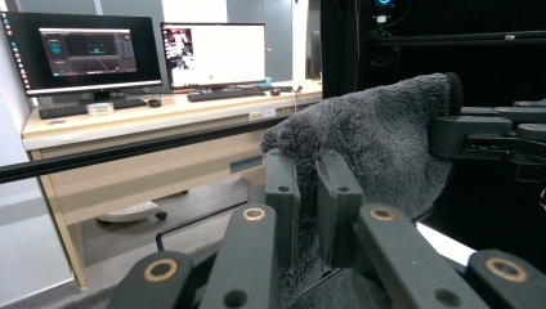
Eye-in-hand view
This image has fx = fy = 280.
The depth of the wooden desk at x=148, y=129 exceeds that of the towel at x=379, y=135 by 3.5 feet.
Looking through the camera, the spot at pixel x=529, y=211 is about 3.5 feet away.
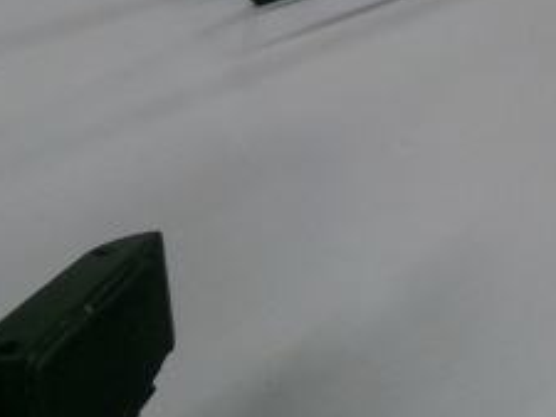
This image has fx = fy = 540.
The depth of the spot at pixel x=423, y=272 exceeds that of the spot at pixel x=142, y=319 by 0.2 feet.
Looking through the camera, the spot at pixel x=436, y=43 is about 0.7 feet away.
